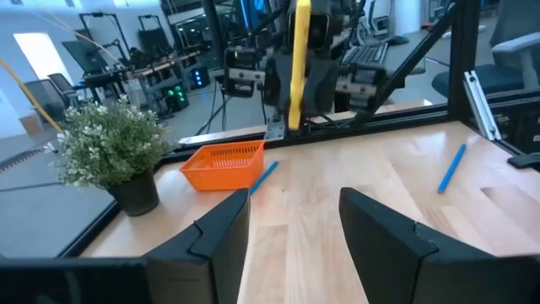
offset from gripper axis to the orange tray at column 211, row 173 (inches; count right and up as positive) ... -5.1, -6.3
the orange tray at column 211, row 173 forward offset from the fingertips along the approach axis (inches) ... 15.2
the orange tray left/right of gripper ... left
